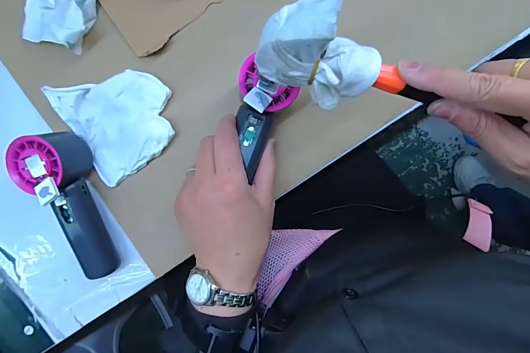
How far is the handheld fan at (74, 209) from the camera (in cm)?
31.5
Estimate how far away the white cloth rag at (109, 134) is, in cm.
32.6
